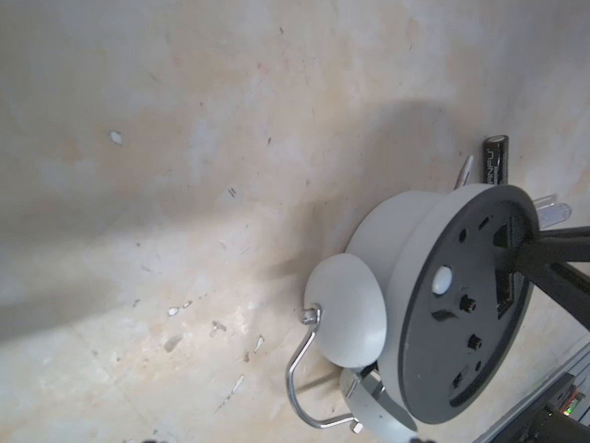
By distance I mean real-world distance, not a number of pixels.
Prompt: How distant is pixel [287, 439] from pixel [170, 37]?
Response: 19 cm.

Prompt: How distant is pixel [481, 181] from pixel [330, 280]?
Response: 15 cm.

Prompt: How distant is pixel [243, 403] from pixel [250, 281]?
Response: 6 cm.

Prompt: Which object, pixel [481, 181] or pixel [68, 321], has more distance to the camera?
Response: Pixel [481, 181].

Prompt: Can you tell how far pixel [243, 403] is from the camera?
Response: 16 cm.

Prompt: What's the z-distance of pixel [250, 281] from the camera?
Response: 15 cm.

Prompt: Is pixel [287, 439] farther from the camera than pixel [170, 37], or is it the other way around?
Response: Pixel [287, 439].

